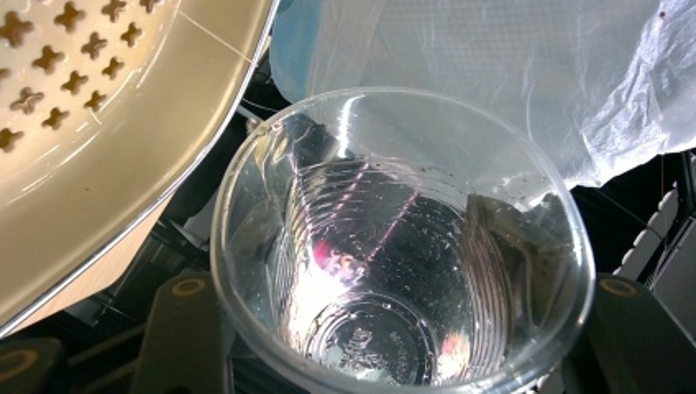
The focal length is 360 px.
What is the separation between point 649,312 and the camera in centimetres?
6.6

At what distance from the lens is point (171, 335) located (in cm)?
6.1

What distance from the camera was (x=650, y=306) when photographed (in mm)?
68

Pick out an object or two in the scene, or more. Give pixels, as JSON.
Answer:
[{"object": "bag", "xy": [509, 74]}, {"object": "cup", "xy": [402, 247]}]
